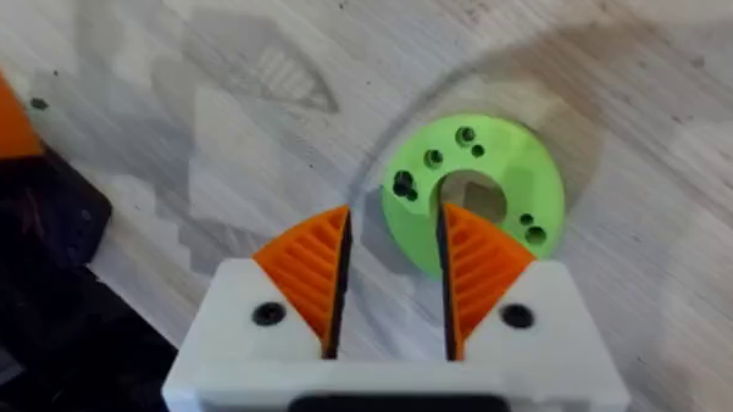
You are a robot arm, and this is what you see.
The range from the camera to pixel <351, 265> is 27.2 centimeters.
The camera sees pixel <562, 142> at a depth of 21.2 centimeters.
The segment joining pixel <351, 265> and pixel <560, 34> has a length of 16.6 centimeters.
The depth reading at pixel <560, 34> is 20.1 centimeters.
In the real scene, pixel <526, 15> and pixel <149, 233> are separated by 28.2 centimeters, point to point.
